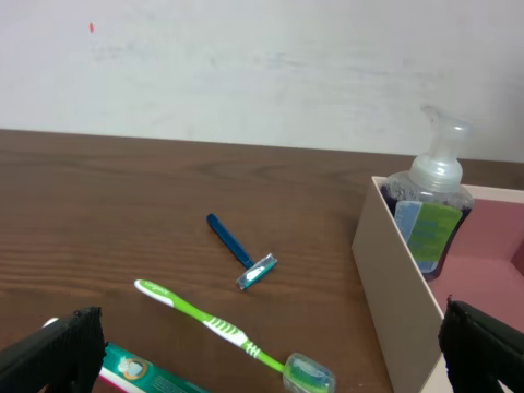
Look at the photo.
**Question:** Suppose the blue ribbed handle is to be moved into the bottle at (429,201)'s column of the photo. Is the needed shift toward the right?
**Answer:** Yes

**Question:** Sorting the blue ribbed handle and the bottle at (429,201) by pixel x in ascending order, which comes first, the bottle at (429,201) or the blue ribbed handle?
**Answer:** The blue ribbed handle

